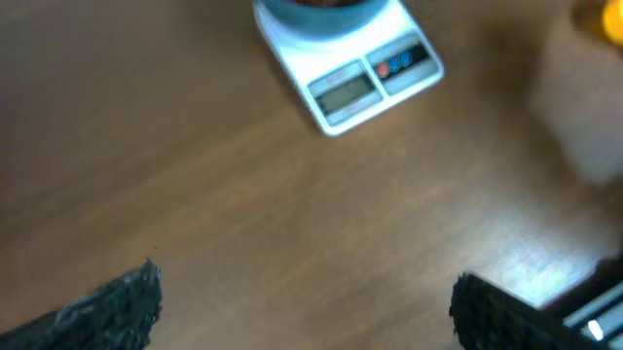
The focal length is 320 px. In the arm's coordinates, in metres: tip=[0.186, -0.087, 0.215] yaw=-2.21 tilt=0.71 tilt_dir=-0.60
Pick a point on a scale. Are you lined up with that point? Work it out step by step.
Scale: at (357, 71)
Going straight down, the gripper lands at: (316, 267)
Error right in the image ~ 0.042 m
Error up in the image ~ 0.201 m
Image right, in the arm's axes = (cos(yaw), sin(yaw)) = (cos(-2.21), sin(-2.21)) = (-0.597, -0.803)
Image up, in the arm's axes = (-sin(yaw), cos(yaw)) = (0.803, -0.597)
Move = error right * image right + error up * image up = 0.042 * (-0.597, -0.803) + 0.201 * (0.803, -0.597) = (0.136, -0.154) m
Goal = tip + move = (0.186, -0.087) + (0.136, -0.154) = (0.322, -0.241) m
Distance to move = sqrt(0.136**2 + (-0.154)**2) = 0.205 m
Lined up (within 0.02 m)? 0.205 >= 0.02, so no
